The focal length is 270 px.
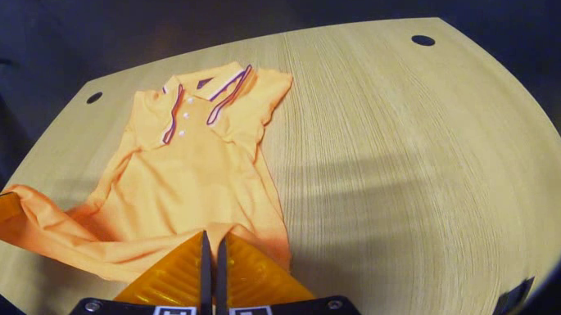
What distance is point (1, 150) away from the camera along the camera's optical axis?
547 millimetres

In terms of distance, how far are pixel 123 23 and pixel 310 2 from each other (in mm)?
472

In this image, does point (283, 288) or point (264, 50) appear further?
point (264, 50)

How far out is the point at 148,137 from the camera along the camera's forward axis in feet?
1.226

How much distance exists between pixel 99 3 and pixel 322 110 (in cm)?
60.0

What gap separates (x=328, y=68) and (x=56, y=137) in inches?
24.33

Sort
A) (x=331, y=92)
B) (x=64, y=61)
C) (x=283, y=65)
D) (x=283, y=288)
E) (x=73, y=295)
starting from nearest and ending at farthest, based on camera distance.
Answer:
(x=283, y=288)
(x=73, y=295)
(x=331, y=92)
(x=283, y=65)
(x=64, y=61)

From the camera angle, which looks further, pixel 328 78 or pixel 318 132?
pixel 328 78

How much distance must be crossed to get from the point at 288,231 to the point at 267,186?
65mm

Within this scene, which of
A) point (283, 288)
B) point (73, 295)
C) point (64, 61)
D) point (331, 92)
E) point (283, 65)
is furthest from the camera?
point (64, 61)

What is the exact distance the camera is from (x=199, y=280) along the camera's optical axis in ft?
0.328

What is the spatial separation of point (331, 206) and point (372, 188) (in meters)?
0.051

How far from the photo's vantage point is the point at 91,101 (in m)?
0.523

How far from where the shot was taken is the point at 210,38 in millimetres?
569

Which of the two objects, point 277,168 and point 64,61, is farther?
point 64,61

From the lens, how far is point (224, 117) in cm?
36.5

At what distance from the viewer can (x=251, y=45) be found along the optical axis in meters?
0.556

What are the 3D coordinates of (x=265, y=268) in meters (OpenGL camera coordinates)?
(-0.004, -0.060, -0.115)

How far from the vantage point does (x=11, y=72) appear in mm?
422

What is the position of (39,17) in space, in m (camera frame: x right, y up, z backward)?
(-0.623, 0.425, -0.376)

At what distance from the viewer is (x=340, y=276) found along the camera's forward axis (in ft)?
0.727

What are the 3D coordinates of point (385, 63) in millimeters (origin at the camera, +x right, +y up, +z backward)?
(201, 180, -423)

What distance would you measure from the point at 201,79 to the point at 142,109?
0.133 metres
